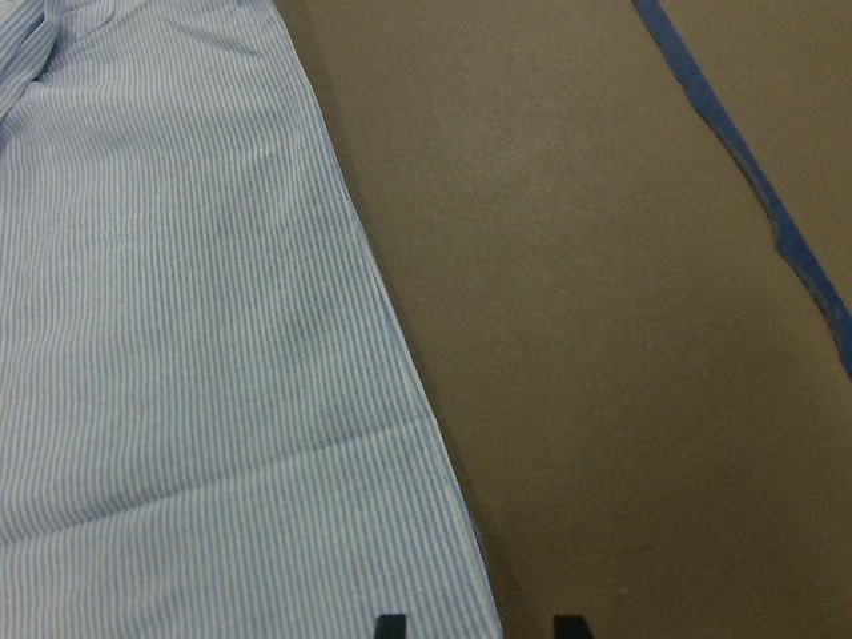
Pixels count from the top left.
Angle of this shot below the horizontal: 63°
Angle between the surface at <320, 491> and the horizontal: 3°
